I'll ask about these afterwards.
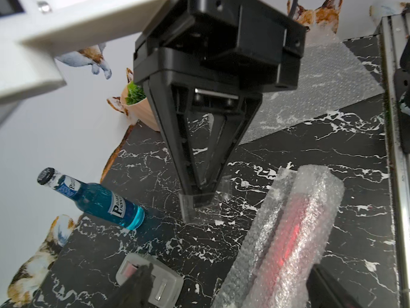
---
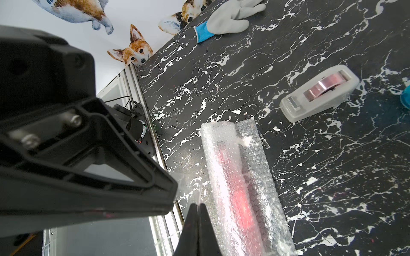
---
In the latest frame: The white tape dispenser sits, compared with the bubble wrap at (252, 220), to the right in the photo.
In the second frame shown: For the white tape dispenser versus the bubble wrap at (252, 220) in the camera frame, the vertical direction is up.
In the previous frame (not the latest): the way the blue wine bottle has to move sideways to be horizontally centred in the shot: right.
